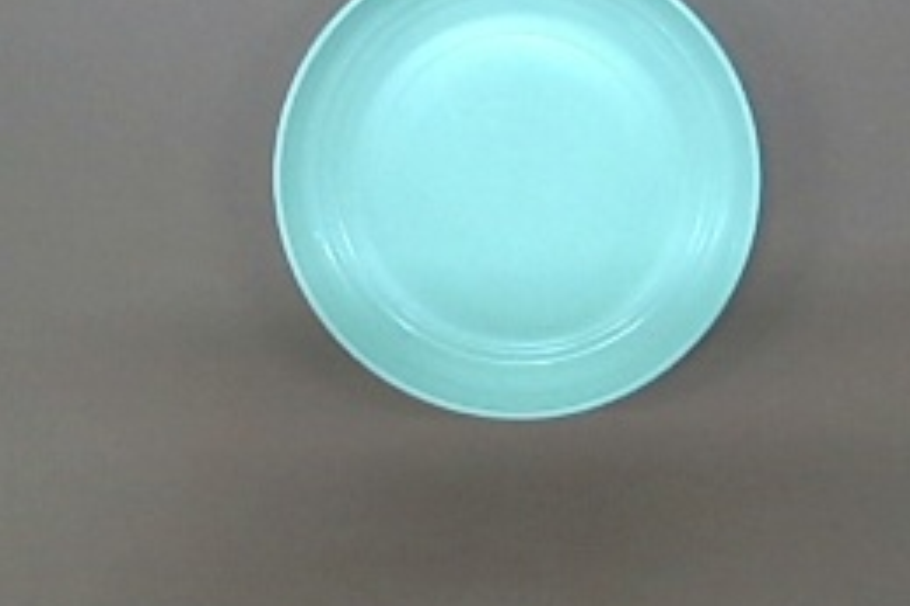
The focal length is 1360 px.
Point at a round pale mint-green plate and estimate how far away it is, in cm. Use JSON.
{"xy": [512, 134], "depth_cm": 57.1}
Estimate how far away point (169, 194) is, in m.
0.58
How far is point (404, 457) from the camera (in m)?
0.60
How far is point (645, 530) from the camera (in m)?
0.60
